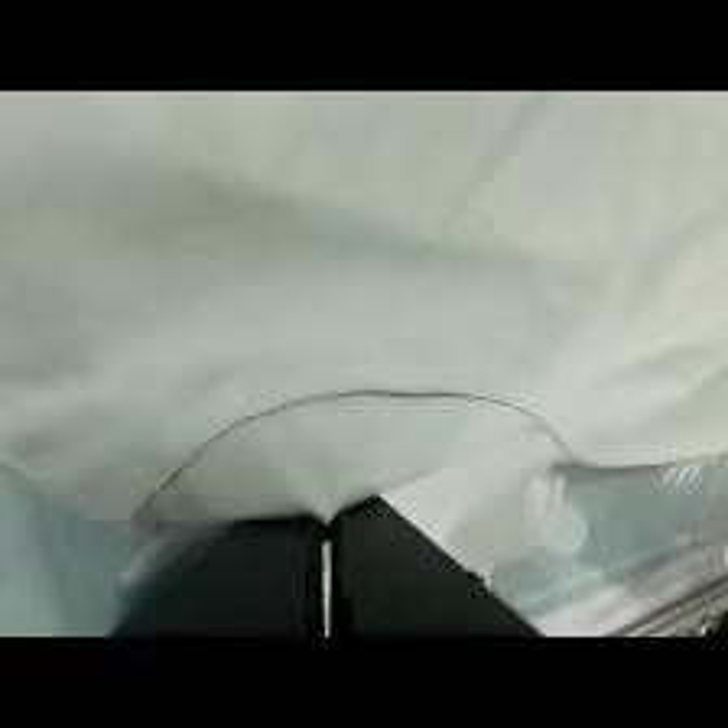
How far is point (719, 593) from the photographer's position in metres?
0.603

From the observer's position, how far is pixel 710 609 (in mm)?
614

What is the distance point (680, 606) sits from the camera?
56.7 cm

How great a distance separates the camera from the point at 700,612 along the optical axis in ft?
1.978
